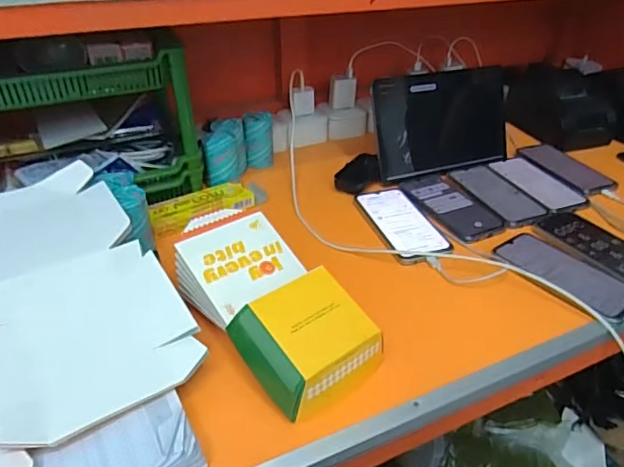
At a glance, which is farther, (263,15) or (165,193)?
(165,193)

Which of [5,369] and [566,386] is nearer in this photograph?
[5,369]

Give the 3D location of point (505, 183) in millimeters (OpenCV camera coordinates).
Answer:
(312, -80, 804)

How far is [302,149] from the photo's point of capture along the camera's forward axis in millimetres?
920

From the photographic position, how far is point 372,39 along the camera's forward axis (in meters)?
0.932

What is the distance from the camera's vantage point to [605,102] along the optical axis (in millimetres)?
940

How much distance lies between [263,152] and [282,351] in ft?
1.574

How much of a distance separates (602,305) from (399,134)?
38.9cm

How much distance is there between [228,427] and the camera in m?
0.461

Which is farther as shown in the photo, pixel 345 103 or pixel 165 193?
pixel 345 103

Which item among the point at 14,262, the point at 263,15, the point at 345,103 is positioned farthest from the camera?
the point at 345,103

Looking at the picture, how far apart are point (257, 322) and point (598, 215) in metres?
0.552

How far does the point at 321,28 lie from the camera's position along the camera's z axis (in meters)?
0.907

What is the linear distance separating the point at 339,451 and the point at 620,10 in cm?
113.8

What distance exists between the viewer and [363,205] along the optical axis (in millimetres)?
742

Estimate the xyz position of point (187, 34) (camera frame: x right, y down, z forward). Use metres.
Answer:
(-0.215, -0.346, 0.907)

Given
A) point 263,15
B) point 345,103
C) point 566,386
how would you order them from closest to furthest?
1. point 263,15
2. point 345,103
3. point 566,386

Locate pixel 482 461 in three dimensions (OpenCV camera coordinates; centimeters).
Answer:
(32.2, 43.0, 95.0)

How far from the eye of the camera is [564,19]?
3.800 ft

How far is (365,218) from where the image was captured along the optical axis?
2.354 feet

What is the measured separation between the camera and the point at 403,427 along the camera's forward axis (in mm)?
459

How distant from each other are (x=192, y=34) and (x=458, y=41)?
50.9cm

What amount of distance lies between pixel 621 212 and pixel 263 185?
54.2 centimetres
